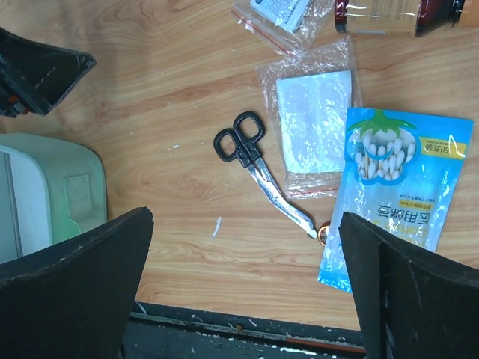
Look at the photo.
Question: Operator question: is the brown medicine bottle to the gripper's left in this view?
Answer: Nope.

Question: Forward distance along the gripper's pointing direction, fingertips to the brown medicine bottle?
Answer: Along where the gripper points, the separation between its tips and the brown medicine bottle is 141 millimetres.

